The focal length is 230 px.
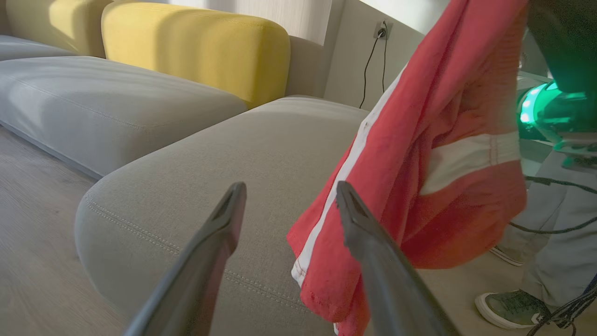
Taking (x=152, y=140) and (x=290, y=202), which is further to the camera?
(x=152, y=140)

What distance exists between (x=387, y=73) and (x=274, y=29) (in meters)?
0.666

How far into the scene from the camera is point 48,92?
0.760m

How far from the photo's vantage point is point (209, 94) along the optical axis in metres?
0.943

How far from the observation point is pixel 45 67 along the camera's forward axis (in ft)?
3.004

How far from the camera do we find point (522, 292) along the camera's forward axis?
0.663 meters

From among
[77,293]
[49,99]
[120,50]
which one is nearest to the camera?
[77,293]

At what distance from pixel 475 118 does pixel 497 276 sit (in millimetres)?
1057

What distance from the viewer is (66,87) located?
77.1cm

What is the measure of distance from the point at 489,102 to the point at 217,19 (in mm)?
1214

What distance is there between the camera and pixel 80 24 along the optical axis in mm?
1311

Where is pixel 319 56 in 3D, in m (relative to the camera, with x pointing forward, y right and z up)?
(1.206, 0.119, 0.553)

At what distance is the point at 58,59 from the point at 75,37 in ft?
1.584

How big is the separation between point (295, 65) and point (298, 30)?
0.567ft

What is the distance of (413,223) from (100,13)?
1.951m

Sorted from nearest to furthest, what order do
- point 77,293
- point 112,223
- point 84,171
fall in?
point 112,223, point 77,293, point 84,171

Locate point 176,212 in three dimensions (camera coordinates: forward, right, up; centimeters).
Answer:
(37.0, -19.5, -8.3)

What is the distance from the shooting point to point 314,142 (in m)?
0.648

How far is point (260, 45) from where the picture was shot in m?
1.015

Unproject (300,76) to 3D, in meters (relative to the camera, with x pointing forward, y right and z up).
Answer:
(1.277, 0.020, 0.469)

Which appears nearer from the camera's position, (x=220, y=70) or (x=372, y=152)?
(x=372, y=152)

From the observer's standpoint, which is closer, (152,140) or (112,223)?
(112,223)

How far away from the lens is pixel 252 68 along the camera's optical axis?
1048 mm
